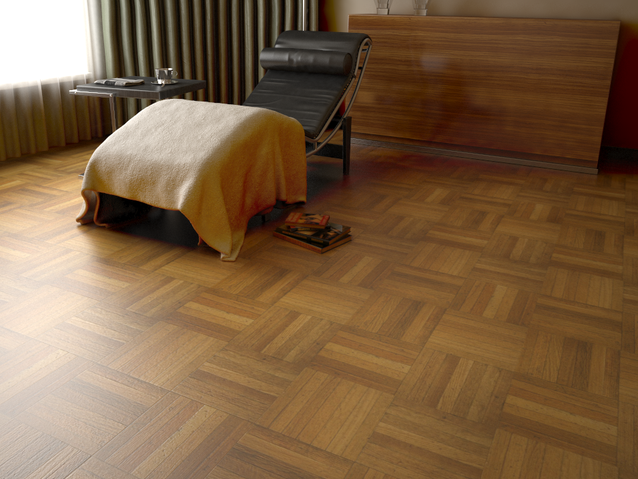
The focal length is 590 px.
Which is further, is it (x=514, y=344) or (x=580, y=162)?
(x=580, y=162)

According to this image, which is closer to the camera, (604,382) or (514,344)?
(604,382)

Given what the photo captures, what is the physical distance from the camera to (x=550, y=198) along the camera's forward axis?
3113 millimetres

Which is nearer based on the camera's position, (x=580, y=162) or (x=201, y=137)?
(x=201, y=137)

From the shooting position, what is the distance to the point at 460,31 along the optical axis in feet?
11.8

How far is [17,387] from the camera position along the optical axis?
1.57 metres

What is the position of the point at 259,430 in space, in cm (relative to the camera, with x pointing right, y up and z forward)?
(-14, -45, 144)

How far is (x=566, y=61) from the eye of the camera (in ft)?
11.2

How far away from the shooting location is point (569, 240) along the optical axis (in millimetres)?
2573

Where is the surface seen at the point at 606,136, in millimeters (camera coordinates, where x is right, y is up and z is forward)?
(1900, 678, 3847)

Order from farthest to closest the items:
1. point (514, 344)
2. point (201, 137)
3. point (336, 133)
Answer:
point (336, 133), point (201, 137), point (514, 344)

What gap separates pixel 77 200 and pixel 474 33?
2519 millimetres

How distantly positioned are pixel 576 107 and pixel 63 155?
320cm

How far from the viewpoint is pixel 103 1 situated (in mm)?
3809

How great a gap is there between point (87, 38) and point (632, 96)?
3.58m

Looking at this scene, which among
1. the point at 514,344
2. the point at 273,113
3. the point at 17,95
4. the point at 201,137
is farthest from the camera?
the point at 17,95

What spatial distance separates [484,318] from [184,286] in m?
1.03

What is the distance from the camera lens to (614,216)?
2869 mm

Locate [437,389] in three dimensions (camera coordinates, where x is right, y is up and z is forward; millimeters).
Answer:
(312, -393, 1599)

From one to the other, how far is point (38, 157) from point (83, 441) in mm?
2783

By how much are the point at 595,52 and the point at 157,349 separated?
9.67ft

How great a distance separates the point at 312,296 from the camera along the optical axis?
81.2 inches

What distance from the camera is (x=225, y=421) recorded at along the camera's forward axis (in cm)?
147
